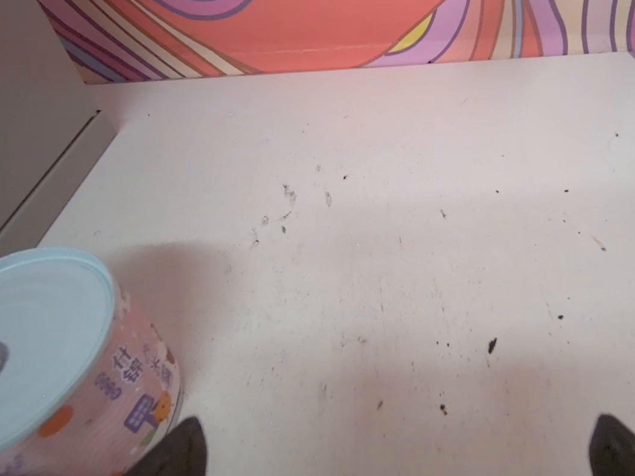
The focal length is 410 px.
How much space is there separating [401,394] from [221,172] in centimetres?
19.1

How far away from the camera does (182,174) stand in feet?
1.00

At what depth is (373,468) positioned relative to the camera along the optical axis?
16.4 centimetres

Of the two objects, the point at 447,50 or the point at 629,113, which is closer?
the point at 629,113

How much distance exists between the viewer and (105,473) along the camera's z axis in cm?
16.8

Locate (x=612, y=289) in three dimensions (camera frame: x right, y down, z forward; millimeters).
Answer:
(152, 26, 187)

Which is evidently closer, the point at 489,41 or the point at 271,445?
the point at 271,445

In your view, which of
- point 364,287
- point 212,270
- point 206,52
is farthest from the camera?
point 206,52

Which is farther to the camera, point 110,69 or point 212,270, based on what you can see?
point 110,69

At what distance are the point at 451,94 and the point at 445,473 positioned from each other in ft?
0.87

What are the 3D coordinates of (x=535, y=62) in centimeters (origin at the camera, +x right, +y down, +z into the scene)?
(20.0, -15.1, 33.4)

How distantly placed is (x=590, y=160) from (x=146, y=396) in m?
0.28

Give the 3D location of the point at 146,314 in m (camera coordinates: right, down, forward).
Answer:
(-0.084, 0.036, 0.232)

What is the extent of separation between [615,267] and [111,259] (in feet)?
0.93

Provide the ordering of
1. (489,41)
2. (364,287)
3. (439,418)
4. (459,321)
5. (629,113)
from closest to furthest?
(439,418) → (459,321) → (364,287) → (629,113) → (489,41)

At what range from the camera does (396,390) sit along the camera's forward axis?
0.18 metres

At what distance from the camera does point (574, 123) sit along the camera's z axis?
0.27 meters

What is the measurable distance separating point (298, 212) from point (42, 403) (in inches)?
5.95

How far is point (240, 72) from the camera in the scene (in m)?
0.42

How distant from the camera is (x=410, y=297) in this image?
208 mm

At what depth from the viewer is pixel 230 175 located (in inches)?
11.60

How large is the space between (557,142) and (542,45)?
16.6cm

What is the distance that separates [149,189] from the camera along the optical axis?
0.30m
